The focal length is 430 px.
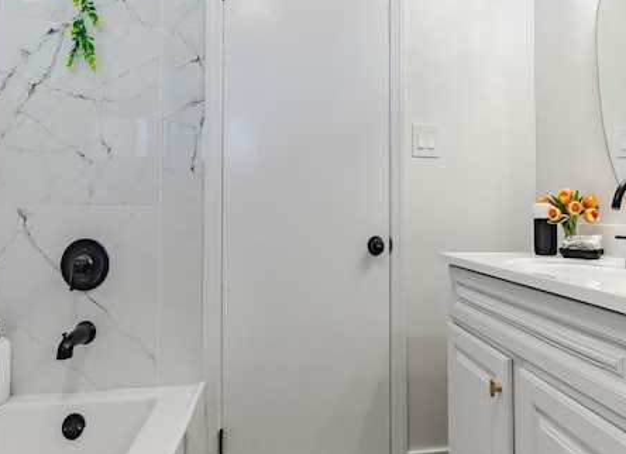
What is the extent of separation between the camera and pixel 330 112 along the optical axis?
5.34 feet

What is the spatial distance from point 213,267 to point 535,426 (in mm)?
1114

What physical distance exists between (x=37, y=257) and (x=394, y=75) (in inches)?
56.2

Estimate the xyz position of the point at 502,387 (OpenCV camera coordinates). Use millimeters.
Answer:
(471, 395, 1027)

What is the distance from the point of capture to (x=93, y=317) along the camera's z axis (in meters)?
1.53

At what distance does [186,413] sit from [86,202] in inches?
30.8

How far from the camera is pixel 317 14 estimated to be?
63.9 inches

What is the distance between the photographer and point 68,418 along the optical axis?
4.67 feet

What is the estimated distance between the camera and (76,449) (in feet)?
4.64

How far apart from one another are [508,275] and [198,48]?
1.30m

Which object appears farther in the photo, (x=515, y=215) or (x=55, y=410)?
(x=515, y=215)

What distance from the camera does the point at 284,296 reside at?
1.61 m

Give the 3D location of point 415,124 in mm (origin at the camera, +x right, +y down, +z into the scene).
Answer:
(408, -405, 1663)

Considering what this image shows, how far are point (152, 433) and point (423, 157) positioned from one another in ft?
4.27

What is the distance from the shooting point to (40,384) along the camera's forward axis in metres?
1.52

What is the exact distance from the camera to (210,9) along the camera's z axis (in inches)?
61.8

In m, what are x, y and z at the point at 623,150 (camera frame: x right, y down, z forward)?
(0.98, -0.24, 1.27)

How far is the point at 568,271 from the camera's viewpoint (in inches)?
39.9

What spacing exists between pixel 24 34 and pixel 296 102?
0.92 m
